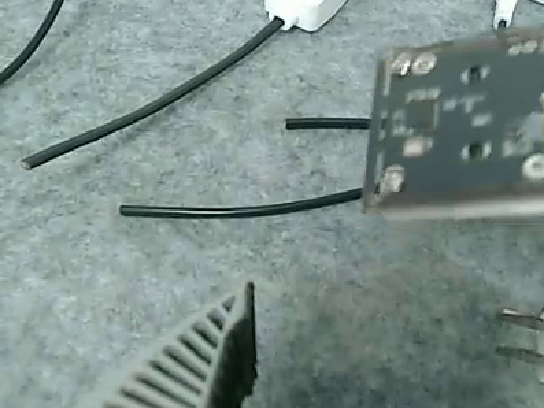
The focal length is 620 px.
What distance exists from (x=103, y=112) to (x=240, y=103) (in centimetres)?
4.6

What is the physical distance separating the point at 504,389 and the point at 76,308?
12.5 cm

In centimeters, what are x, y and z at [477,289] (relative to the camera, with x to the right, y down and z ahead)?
(6.4, 2.7, 19.0)

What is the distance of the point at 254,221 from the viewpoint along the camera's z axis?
0.20 meters

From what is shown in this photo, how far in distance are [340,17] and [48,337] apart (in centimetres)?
15.4

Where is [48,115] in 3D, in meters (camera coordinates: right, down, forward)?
(-0.073, -0.029, 0.210)

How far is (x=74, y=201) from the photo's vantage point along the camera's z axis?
0.20 m

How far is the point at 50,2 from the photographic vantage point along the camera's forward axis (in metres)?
0.23

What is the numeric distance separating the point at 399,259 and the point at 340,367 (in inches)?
1.54

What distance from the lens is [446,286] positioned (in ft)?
0.62

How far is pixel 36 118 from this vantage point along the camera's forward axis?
0.686 ft

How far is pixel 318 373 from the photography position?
17.5 centimetres

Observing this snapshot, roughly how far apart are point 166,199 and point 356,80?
0.270ft

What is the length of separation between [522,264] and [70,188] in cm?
14.5

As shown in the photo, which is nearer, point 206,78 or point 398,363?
point 398,363

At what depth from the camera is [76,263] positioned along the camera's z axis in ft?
0.61

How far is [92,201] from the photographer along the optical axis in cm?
19.6

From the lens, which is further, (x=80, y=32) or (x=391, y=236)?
(x=80, y=32)

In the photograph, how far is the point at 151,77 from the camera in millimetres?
220

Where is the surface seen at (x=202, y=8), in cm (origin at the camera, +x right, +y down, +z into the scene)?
(-2.6, -7.4, 23.5)

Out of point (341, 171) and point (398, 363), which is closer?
point (398, 363)
